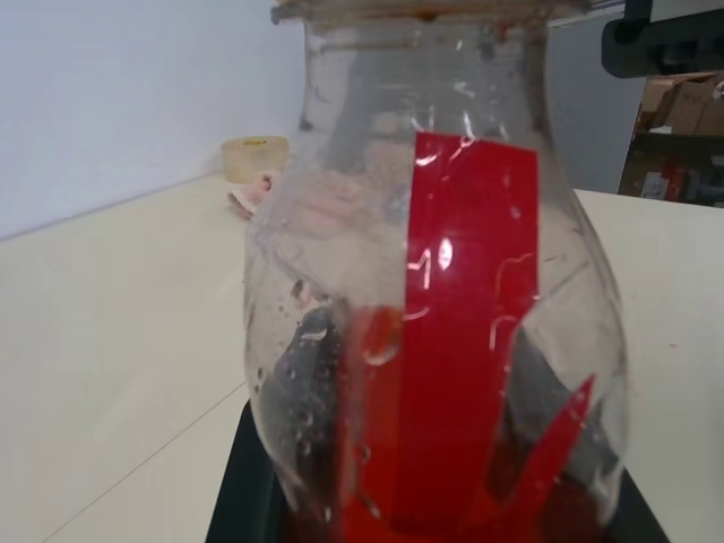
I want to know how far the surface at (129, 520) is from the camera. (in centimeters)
20 cm
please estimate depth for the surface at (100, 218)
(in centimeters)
54 cm
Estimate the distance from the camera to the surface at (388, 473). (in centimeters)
6 cm
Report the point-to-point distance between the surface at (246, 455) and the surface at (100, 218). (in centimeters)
57 cm
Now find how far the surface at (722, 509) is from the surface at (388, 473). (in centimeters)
22 cm
